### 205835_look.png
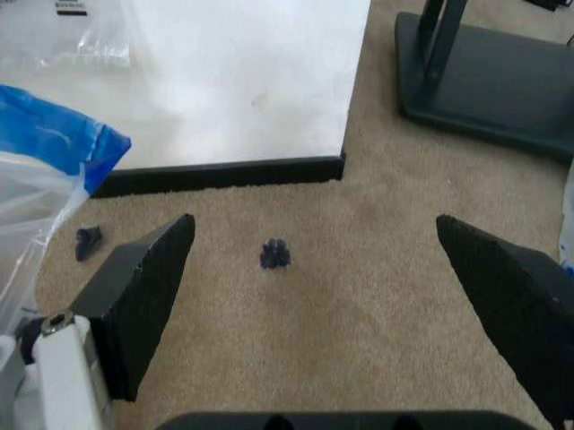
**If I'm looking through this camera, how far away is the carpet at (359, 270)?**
I'd estimate 54.5 centimetres.

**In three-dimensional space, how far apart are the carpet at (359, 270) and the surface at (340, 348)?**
Approximately 12.5 centimetres.

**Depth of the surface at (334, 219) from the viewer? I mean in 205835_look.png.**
That's 60.3 centimetres.

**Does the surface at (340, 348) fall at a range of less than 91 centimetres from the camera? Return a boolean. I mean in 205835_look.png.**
True

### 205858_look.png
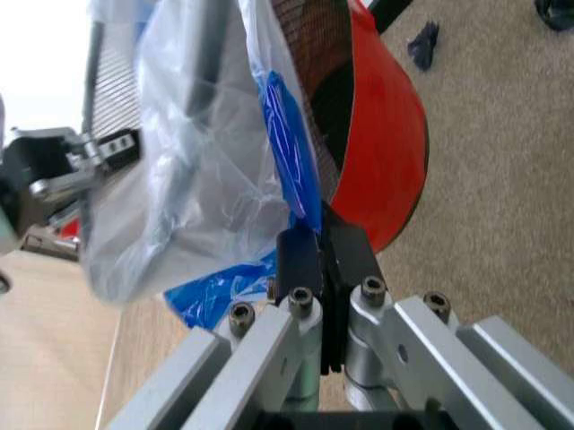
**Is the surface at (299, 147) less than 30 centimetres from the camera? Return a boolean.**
True

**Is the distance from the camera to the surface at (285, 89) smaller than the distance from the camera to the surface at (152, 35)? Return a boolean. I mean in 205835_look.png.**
False

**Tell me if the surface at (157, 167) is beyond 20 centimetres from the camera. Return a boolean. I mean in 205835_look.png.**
True

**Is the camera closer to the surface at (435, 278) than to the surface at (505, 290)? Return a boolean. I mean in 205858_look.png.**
False

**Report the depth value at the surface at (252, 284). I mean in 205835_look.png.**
Depth: 52.0 centimetres.

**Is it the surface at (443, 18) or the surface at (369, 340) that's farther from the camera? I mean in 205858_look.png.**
Farther: the surface at (443, 18)

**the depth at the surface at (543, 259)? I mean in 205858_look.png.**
I'd estimate 29.3 centimetres.

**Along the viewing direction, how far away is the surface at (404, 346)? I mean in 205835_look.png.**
It's 47.5 centimetres away.

